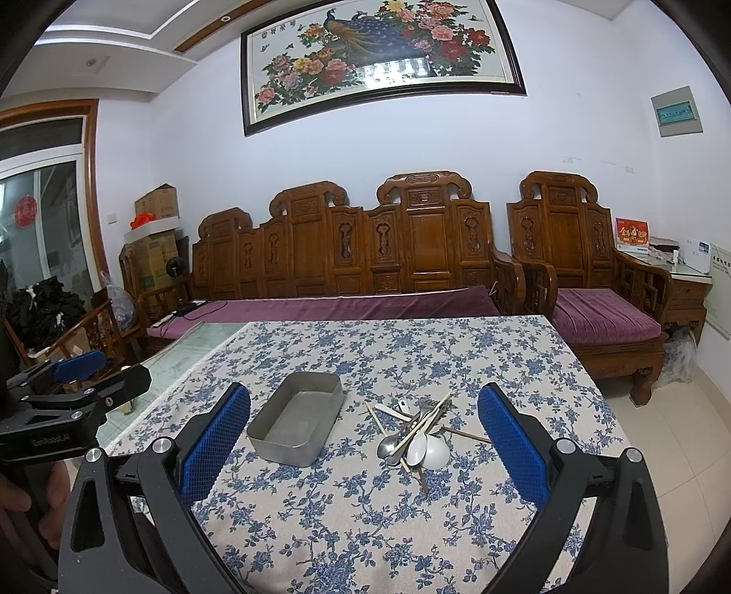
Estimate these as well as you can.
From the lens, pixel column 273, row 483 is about 14.6 in away.
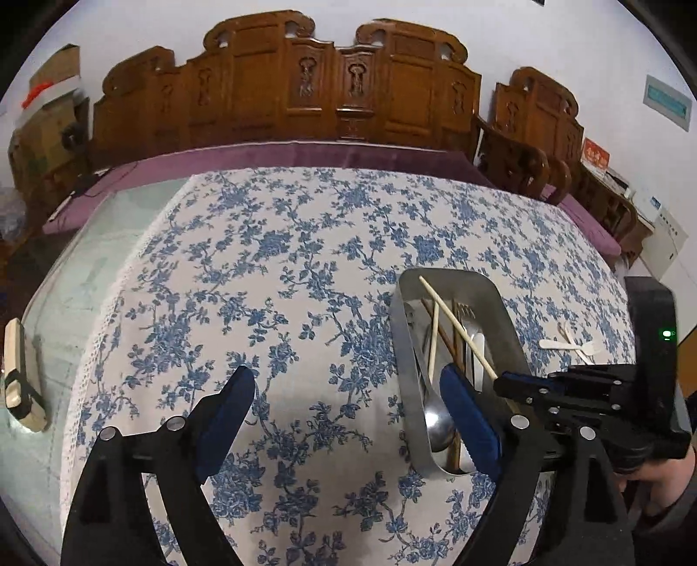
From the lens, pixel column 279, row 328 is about 11.1 in away.
